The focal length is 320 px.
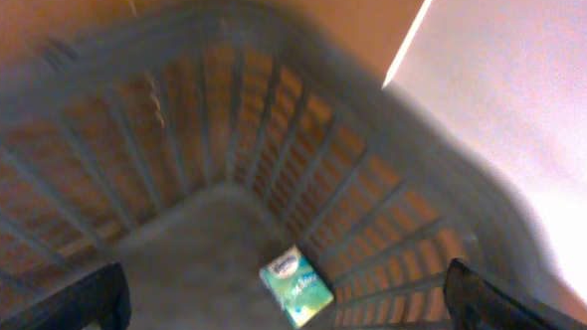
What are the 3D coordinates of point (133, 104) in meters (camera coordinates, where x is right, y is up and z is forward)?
(-0.130, 0.049, 0.260)

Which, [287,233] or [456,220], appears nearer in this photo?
[456,220]

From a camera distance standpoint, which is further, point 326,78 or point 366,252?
point 366,252

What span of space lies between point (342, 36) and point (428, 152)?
0.27 meters

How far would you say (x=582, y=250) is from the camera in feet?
1.54

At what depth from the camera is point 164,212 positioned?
389mm

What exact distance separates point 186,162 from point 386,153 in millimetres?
218

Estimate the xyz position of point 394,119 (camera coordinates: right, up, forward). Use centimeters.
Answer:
(7.1, 3.2, 22.9)

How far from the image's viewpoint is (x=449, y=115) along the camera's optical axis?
556mm

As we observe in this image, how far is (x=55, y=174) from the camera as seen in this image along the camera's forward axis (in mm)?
253

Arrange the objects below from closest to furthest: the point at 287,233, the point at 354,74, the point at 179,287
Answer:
1. the point at 354,74
2. the point at 179,287
3. the point at 287,233

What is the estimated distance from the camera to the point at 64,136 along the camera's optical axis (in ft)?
0.78

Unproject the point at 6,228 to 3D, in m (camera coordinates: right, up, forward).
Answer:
(-0.230, -0.051, 0.253)

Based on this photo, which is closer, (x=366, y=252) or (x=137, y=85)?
(x=137, y=85)

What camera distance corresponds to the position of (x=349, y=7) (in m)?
0.40

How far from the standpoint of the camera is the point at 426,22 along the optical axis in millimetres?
519

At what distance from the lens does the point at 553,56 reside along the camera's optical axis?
404 mm

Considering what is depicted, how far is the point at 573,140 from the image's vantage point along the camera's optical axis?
424 mm

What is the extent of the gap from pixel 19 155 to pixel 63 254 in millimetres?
142

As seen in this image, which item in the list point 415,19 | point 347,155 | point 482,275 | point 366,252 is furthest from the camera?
point 415,19

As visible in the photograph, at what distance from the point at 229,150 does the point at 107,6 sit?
0.647 ft

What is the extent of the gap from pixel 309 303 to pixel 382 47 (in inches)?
15.81
